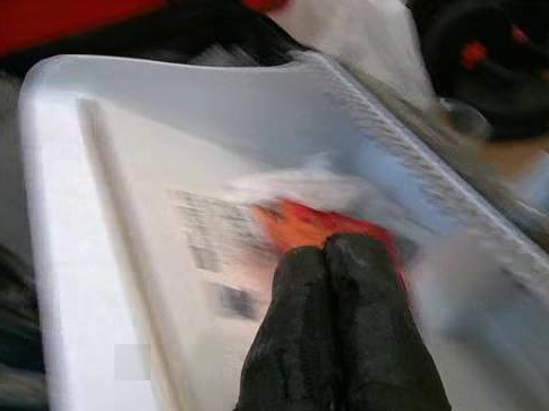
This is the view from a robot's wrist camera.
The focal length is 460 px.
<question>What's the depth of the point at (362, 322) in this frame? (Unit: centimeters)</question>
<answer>approximately 6.9 centimeters</answer>
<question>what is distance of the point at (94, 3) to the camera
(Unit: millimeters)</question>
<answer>approximately 793 millimeters</answer>
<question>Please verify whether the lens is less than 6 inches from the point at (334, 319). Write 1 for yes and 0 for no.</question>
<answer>1</answer>
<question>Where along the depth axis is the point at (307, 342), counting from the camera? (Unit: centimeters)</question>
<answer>approximately 6.8 centimeters</answer>
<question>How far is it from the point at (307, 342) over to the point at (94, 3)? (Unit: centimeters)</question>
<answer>approximately 87.3 centimeters</answer>
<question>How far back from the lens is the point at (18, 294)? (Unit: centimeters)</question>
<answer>approximately 30.4 centimeters</answer>
